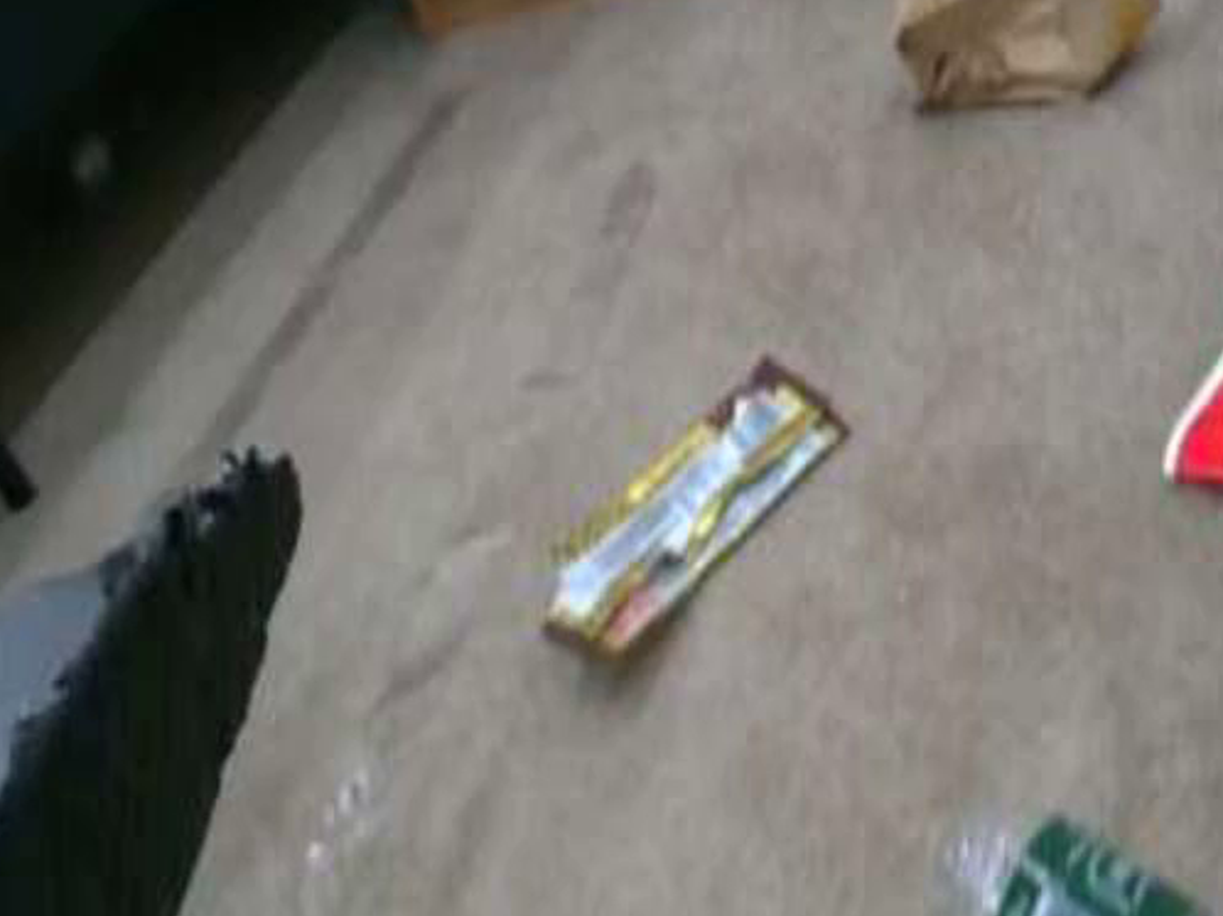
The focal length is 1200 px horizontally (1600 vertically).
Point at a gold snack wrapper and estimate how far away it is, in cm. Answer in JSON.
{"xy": [634, 561], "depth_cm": 66.0}
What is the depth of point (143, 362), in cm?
115.2
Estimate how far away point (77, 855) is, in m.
0.081
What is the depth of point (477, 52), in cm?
135.2
